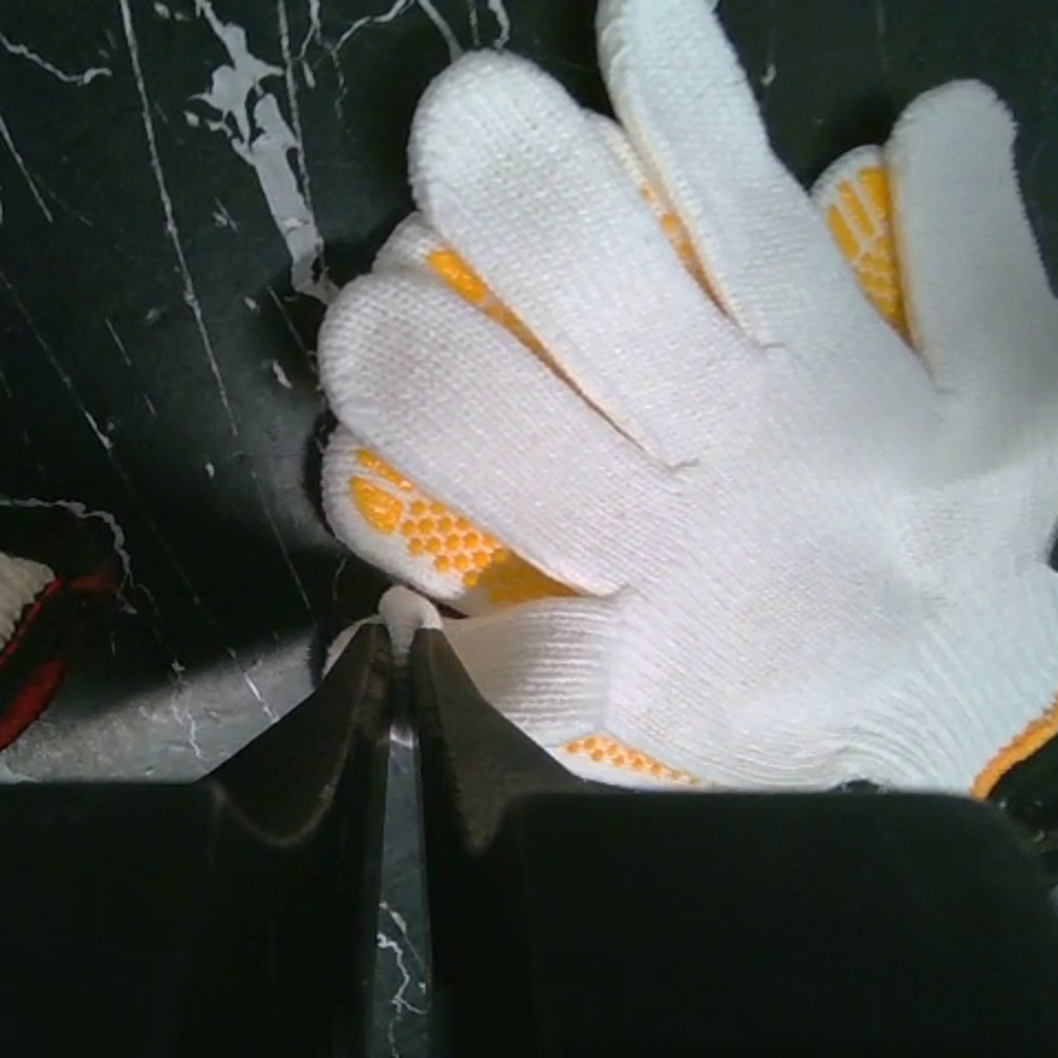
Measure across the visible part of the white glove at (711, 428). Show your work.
Real size ≈ 12.8 cm
Edges: (662, 762), (758, 118)
Size in pixels = √((758 − 662)² + (762 − 118)²) = 651 px
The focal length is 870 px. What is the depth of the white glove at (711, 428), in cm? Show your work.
Depth = focal length × real size ÷ size in pixels = 870 × 12.8 ÷ 651 = 17.1 cm
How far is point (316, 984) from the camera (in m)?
0.062
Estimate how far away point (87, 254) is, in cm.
12.4
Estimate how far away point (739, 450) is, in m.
0.169
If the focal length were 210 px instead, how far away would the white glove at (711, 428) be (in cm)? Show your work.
Depth = focal length × real size ÷ size in pixels = 210 × 12.8 ÷ 651 = 4.1 cm
